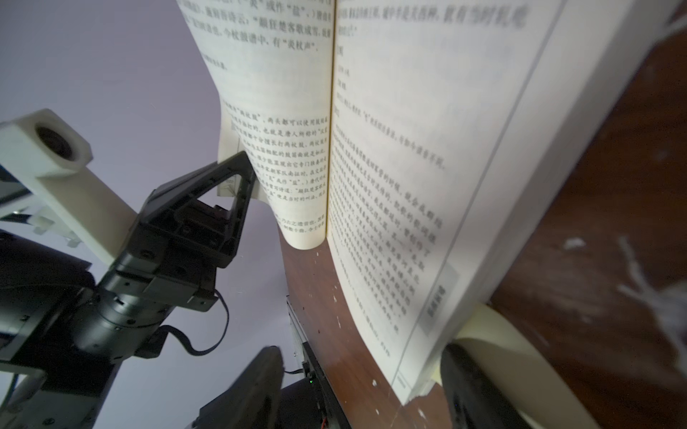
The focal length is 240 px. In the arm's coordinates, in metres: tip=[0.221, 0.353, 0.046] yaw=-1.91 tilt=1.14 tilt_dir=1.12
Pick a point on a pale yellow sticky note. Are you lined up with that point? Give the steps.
Pale yellow sticky note: pixel (494, 334)
Spot straight below the gripper: (417, 331)
Gap right in the image: about 0.027 m
Gap up in the image: about 0.020 m
Image right, in the arm's axes = (cos(yaw), sin(yaw)) = (cos(-1.91), sin(-1.91)) = (-0.333, -0.943)
Image up, in the arm's axes = (-sin(yaw), cos(yaw)) = (0.943, -0.333)
Move = gap right * image right + gap up * image up = 0.027 * (-0.333, -0.943) + 0.020 * (0.943, -0.333) = (0.010, -0.032) m
New position = tip + move = (0.221, 0.353) + (0.010, -0.032) = (0.231, 0.321) m
Length of the move = sqrt(0.010^2 + (-0.032)^2) = 0.034 m
Lined up (within 0.02 m)? 0.034 >= 0.02, so no
